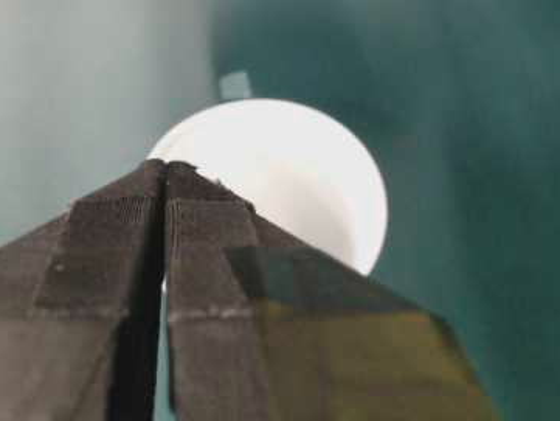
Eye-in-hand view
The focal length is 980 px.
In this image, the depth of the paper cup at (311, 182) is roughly 12.8 inches.
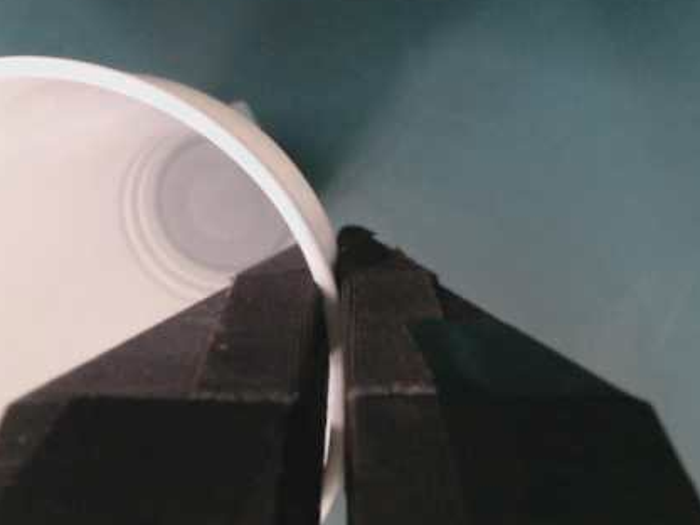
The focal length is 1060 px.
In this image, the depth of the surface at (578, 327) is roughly 8.5 inches.
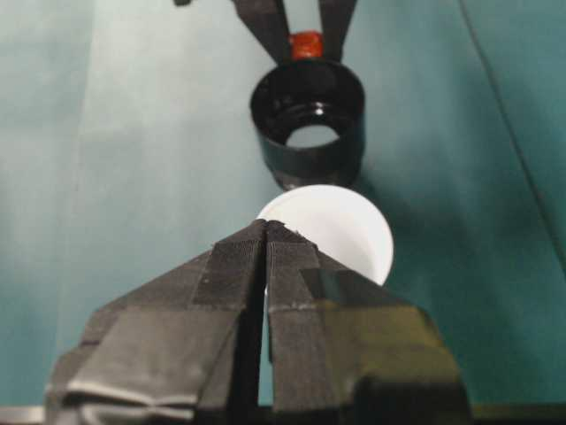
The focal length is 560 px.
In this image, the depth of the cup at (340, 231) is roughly 12.9 inches.
